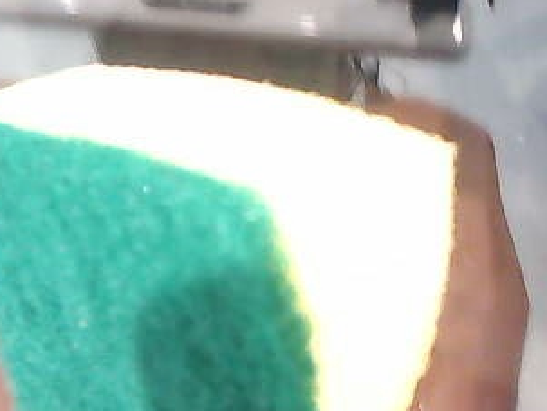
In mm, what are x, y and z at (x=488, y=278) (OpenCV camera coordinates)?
(208, 71, 783)

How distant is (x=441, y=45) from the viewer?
3.212 ft

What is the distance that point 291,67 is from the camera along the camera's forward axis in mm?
1021

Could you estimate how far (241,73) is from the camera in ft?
3.39

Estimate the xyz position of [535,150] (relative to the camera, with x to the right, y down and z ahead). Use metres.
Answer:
(0.631, -0.132, 1.927)

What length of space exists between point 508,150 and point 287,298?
1.93m

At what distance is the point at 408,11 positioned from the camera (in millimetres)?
1019

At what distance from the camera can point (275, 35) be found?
99.2cm

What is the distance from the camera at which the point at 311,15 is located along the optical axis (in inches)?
40.00

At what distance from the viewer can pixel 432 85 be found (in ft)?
6.90

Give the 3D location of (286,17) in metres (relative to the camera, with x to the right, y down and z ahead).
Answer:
(0.015, -0.235, 1.017)

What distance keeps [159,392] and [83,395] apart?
1.5 cm

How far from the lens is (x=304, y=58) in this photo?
39.80 inches

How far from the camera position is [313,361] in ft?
0.29
